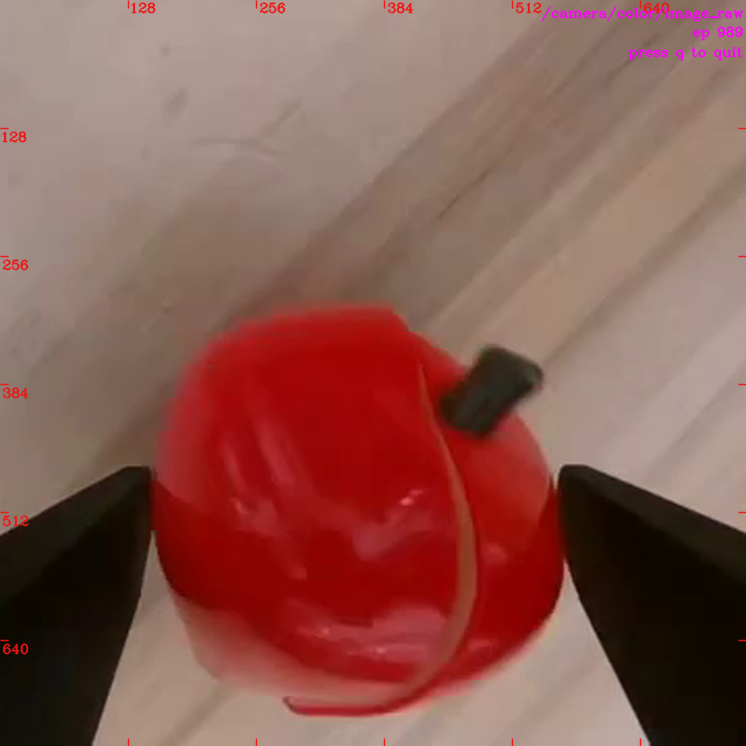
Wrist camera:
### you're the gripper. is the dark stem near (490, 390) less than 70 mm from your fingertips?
Yes

